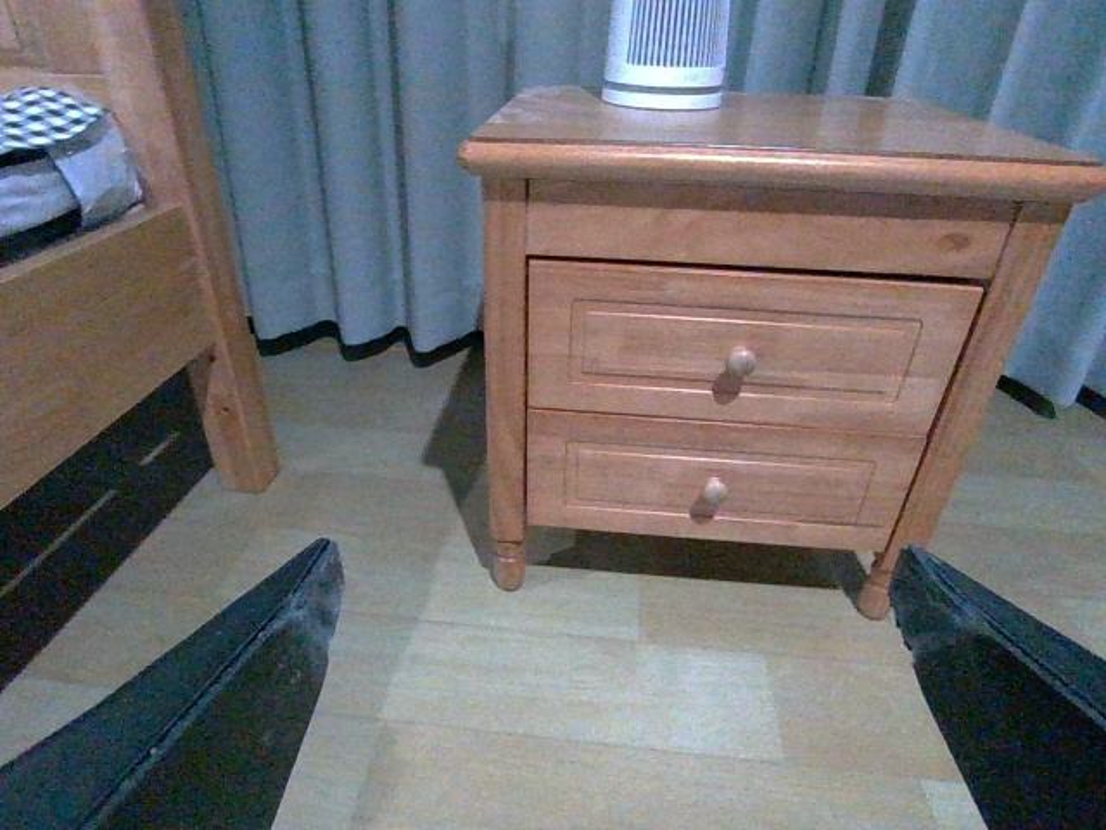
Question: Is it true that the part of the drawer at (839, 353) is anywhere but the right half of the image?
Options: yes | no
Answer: no

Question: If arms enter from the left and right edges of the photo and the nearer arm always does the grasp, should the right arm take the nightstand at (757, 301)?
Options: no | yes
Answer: yes

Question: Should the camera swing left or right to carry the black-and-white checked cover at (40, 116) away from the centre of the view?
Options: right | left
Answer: right

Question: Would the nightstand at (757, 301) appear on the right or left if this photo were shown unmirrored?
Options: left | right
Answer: right

